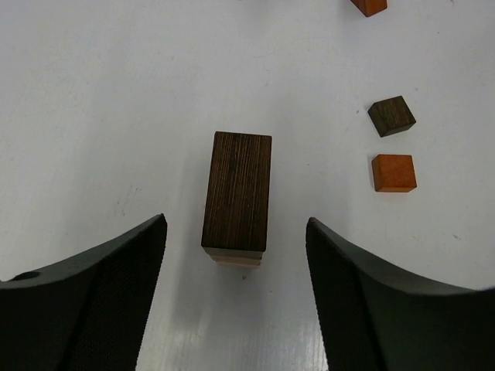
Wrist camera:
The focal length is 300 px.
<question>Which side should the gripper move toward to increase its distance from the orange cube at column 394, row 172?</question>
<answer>Left.</answer>
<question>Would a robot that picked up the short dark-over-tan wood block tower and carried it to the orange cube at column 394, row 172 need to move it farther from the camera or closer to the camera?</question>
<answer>Farther.</answer>
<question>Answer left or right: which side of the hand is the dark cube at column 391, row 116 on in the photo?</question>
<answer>Right.</answer>
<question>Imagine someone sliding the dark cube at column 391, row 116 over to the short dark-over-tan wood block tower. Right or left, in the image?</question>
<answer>Left.</answer>
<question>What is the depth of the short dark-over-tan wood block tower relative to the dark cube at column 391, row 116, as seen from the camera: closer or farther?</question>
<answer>Closer.</answer>
